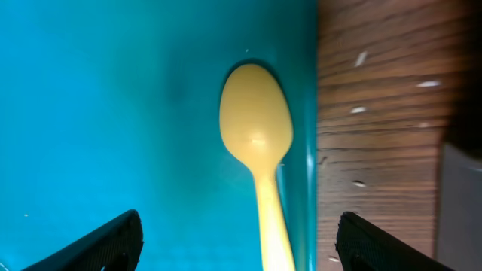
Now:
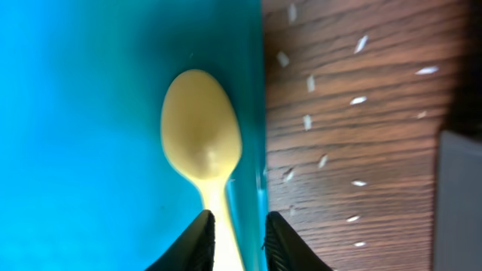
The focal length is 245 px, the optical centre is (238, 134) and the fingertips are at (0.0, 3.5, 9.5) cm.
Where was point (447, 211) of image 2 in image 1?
[449, 217]
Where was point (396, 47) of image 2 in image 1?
[396, 61]
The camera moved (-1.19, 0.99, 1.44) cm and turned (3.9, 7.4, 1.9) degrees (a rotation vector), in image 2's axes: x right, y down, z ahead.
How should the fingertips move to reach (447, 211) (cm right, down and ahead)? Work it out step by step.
Match in image 1: (449, 217)
Lens distortion: small
Corrected for the turn = (449, 217) rotated by (-3.9, -7.4, -1.9) degrees = (406, 221)
Disparity in x = 406 - 447 = -41 px
Pixels from centre = 406 - 238 = 168 px
Depth = (focal length * move right - pixels from centre * move ahead) / disparity = (245 * (-1.19) - 168 * 1.44) / (-41) = (-291.55 - 241.92) / (-41) = -533.47 / (-41) = 13.0 cm
Right of the camera = (x - centre x) * depth / focal length = (447 - 238) * 13.0 / 245 = 11.1 cm
Down from the camera = (y - centre y) * depth / focal length = (211 - 134) * 13.0 / 245 = 4.1 cm
Offset = (right, down, depth) - fingertips = (11.1, 4.1, 13.0) - (0.0, 3.5, 9.5) = (11.1, 0.6, 3.5) cm
Is that point where the fingertips would close? no
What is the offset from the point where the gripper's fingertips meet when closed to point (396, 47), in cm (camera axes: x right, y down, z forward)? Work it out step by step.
Match in image 1: (396, 61)
Lens distortion: small
Corrected for the turn = (396, 61) rotated by (-3.9, -7.4, -1.9) degrees = (350, 79)
Disparity in x = 350 - 396 = -46 px
Pixels from centre = 350 - 238 = 112 px
Depth = (focal length * move right - pixels from centre * move ahead) / disparity = (245 * (-1.19) - 112 * 1.44) / (-46) = (-291.55 - 161.28) / (-46) = -452.83 / (-46) = 9.8 cm
Right of the camera = (x - centre x) * depth / focal length = (396 - 238) * 9.8 / 245 = 6.3 cm
Down from the camera = (y - centre y) * depth / focal length = (47 - 134) * 9.8 / 245 = -3.5 cm
Offset = (right, down, depth) - fingertips = (6.3, -3.5, 9.8) - (0.0, 3.5, 9.5) = (6.3, -7.0, 0.3) cm
Is that point where the fingertips would close? no
